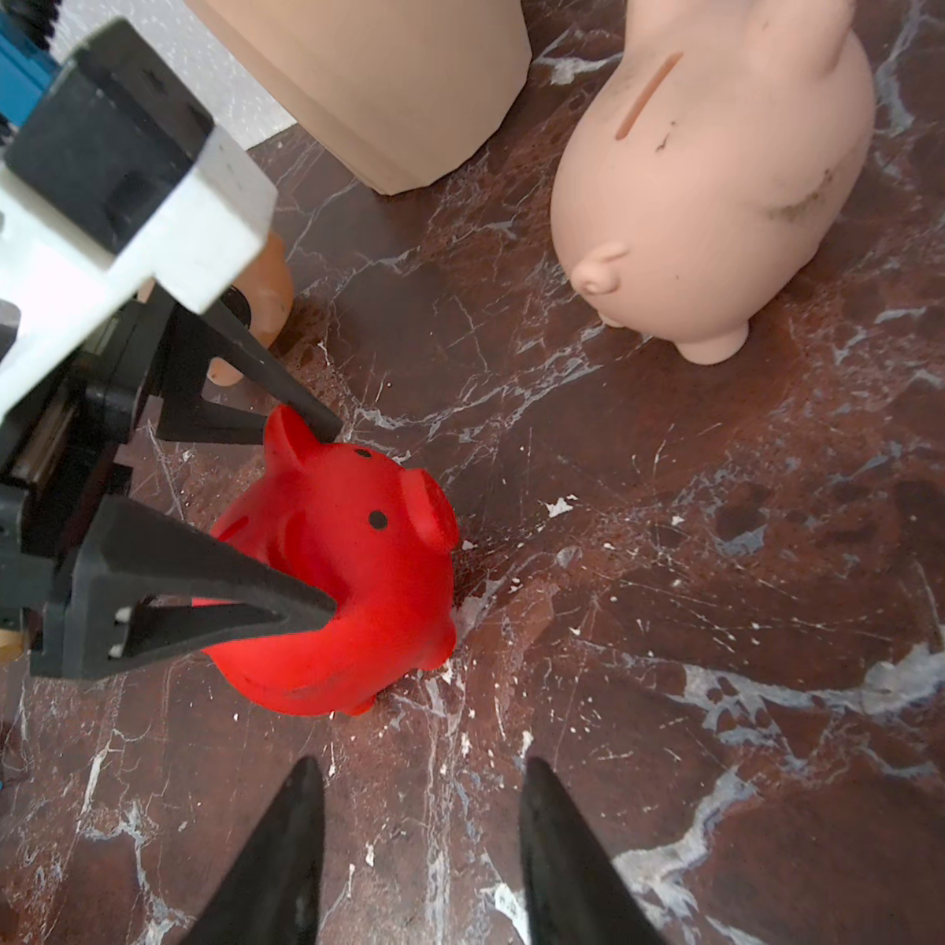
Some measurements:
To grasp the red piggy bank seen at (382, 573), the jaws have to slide left.
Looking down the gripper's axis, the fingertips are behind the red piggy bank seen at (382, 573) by 10 cm.
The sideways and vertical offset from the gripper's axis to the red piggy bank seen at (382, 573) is 1 cm left and 3 cm down.
